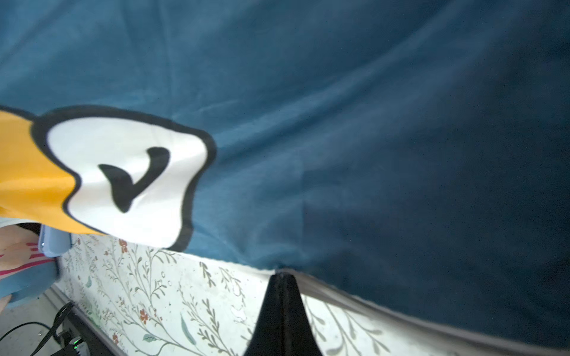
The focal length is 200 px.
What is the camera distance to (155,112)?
10.0cm

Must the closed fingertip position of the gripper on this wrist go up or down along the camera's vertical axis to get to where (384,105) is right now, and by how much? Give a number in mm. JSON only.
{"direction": "up", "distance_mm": 76}

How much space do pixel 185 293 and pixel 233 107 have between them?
174 millimetres

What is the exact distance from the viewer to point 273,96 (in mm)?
85

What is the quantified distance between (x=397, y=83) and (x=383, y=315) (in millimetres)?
99

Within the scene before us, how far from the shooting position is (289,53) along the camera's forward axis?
0.263ft

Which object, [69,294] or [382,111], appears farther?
[69,294]

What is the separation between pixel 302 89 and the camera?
0.270ft

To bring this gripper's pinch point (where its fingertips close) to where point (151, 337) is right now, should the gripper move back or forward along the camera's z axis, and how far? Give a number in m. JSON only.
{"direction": "forward", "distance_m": 0.125}

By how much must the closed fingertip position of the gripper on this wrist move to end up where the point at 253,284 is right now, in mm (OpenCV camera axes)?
(-22, 23, 48)

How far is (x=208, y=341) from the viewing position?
17.1cm

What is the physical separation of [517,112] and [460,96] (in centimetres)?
1.7

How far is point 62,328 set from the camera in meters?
0.307

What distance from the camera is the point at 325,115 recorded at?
8.2 centimetres

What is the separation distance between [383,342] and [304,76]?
0.125 m

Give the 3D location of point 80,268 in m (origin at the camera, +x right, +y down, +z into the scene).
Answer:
(-0.331, 0.144, 0.325)

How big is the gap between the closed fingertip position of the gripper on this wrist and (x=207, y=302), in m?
0.110

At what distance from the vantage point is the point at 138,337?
23.4 cm

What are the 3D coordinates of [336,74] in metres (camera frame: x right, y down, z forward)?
(0.022, -0.037, 0.079)

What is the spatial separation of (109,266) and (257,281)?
0.824ft

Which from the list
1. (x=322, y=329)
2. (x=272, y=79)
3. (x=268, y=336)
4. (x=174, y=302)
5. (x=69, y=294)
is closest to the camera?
(x=268, y=336)

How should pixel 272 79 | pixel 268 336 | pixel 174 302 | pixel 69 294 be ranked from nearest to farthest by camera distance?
1. pixel 268 336
2. pixel 272 79
3. pixel 174 302
4. pixel 69 294

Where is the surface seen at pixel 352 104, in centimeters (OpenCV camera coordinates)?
(2.8, -2.6, 8.0)

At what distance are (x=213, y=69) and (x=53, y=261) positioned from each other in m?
0.545

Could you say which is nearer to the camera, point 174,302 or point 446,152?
point 446,152

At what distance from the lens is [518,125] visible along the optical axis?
0.066 meters
